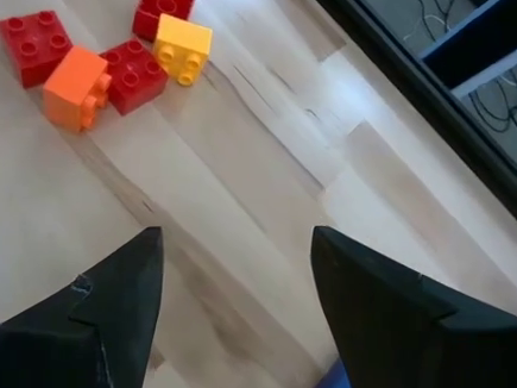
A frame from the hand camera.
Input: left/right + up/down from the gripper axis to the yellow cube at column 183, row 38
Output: left 2.6 centimetres / up 5.4 centimetres
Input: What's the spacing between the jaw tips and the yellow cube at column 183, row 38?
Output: 15.4 centimetres
